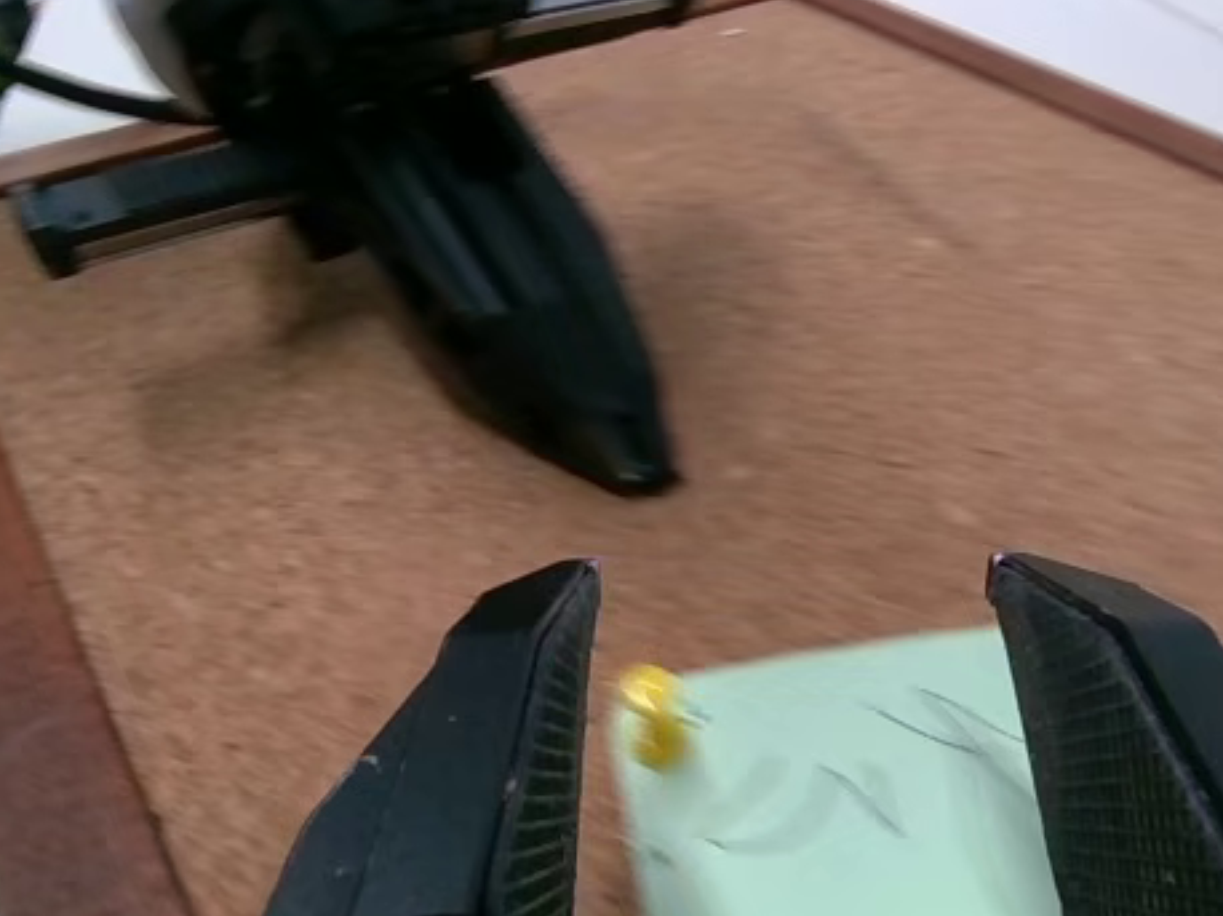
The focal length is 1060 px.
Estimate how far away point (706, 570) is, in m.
0.158
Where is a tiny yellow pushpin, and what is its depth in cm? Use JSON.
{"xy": [647, 690], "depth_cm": 12.8}
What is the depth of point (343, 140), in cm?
17.2
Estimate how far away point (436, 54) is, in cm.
17.0
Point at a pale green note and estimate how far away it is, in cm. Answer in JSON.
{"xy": [839, 855], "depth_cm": 12.4}
